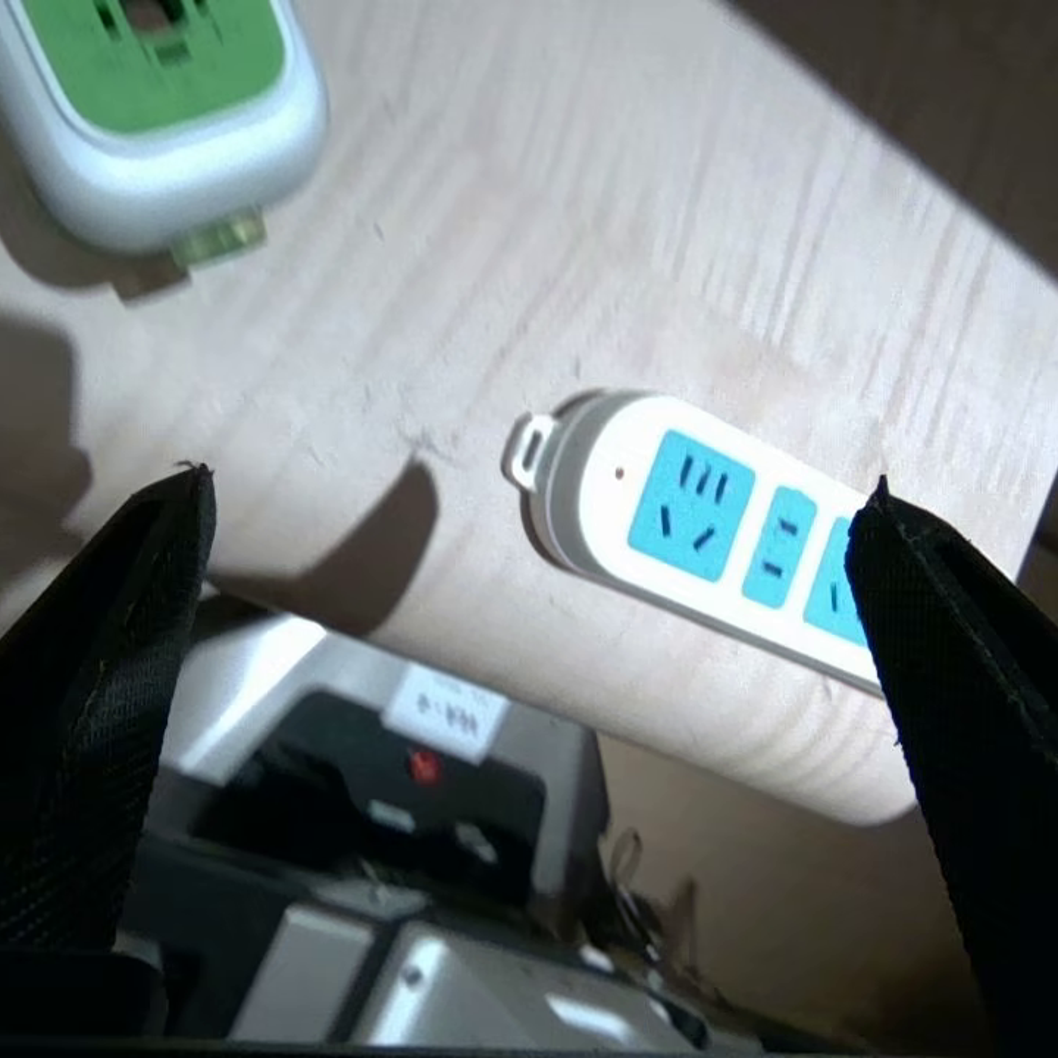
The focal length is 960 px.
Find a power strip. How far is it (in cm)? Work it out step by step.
Pixel: (686, 516)
Opposite edges: (676, 610), (747, 436)
Span in pixels = sqrt((747 - 676)^2 + (610 - 436)^2) = 188 px
Actual span: about 5.3 cm
Depth = focal length * actual span / span in pixels = 960 * 5.3 / 188 = 27.1 cm
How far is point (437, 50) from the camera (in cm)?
24.4
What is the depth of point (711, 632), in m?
0.303
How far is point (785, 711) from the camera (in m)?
0.325
